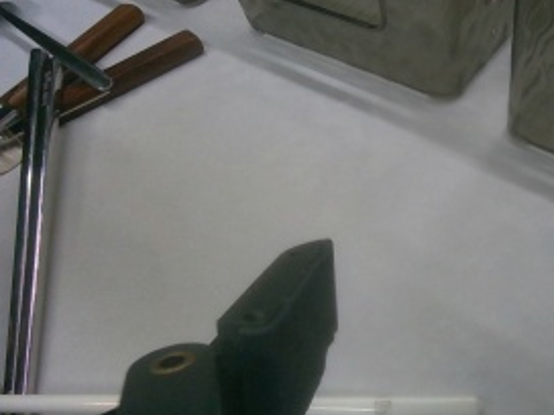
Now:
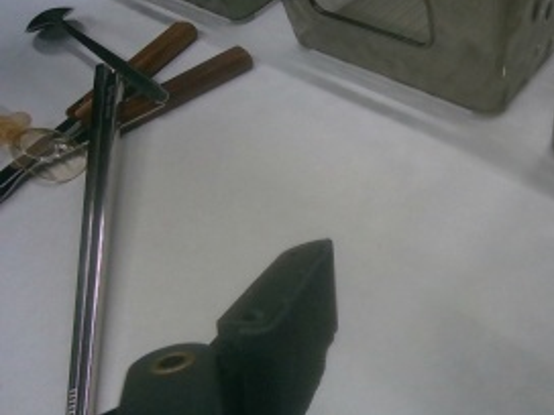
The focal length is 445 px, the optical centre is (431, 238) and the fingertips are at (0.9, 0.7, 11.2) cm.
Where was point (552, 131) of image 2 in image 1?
[508, 114]
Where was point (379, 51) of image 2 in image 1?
[333, 35]
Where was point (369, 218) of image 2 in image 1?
[326, 207]
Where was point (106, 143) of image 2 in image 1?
[43, 133]
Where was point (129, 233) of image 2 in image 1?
[70, 227]
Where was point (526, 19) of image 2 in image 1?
[479, 1]
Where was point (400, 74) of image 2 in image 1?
[355, 58]
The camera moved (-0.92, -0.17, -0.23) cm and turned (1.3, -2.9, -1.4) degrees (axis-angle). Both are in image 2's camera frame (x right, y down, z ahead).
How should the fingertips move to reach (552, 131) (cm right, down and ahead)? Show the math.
Match in image 1: (508, 114)
Lens distortion: small, but the parallax is too slight for a reliable depth
Depth ≈ 20.7 cm
Right of the camera = (x - centre x) * depth / focal length = (552 - 431) * 20.7 / 445 = 5.6 cm
Down from the camera = (y - centre y) * depth / focal length = (131 - 238) * 20.7 / 445 = -5.0 cm
From the fingertips = (right, down, depth) - fingertips = (5.6, -5.0, 20.7) - (0.9, 0.7, 11.2) = (4.7, -5.7, 9.5) cm
Is that point where the fingertips would close? no
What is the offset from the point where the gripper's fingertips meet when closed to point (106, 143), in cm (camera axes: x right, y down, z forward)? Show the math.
Match in image 1: (43, 133)
Lens distortion: small
Without the rotation = (43, 133) rotated by (-1.3, 2.9, 1.4) degrees = (85, 139)
Parallax in x = 85 - 106 = -21 px
Pixels from centre = 85 - 431 = -346 px
Depth = (focal length * move right - pixels from centre * move ahead) / parallax = (445 * (-0.92) - (-346) * (-0.23)) / (-21) = (-409.4 - 79.58) / (-21) = -488.98 / (-21) = 23.3 cm
Right of the camera ≈ -17.2 cm
Down from the camera ≈ -5.0 cm
From the fingertips = (right, down, depth) - fingertips = (-17.2, -5.0, 23.3) - (0.9, 0.7, 11.2) = (-18.1, -5.7, 12.1) cm
Is that point where the fingertips would close? no
